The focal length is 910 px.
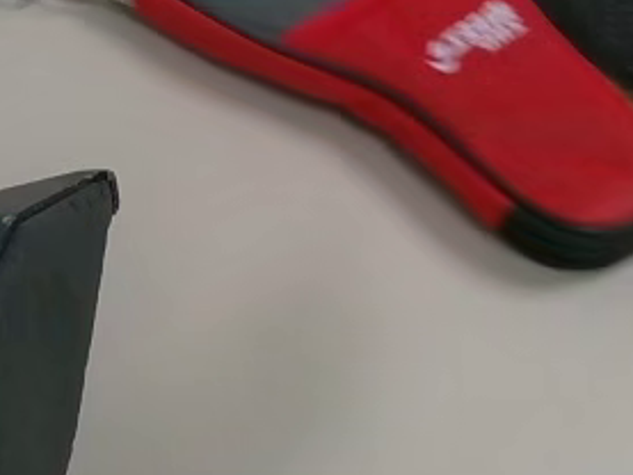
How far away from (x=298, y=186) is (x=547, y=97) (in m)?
0.090

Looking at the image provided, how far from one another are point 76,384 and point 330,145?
0.650 ft

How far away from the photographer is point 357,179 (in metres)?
0.273

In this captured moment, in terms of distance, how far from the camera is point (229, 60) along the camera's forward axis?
300 millimetres

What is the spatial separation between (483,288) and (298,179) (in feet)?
0.209

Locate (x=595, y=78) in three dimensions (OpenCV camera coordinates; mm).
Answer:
(95, -54, 299)

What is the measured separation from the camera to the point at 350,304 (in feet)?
0.794

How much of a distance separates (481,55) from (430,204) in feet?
0.209

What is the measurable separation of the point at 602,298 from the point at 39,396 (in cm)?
20.2

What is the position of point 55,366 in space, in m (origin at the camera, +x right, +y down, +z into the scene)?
(-0.023, 0.011, 0.083)

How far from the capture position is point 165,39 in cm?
30.9

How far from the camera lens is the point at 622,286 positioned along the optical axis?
0.257 m

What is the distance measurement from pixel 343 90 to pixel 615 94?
0.092m

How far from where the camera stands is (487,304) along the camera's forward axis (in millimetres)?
247

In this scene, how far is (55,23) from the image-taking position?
306 mm

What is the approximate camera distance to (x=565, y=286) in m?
0.254

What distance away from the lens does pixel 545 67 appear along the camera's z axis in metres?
0.300

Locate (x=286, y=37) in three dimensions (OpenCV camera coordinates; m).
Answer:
(-0.010, -0.067, 0.298)
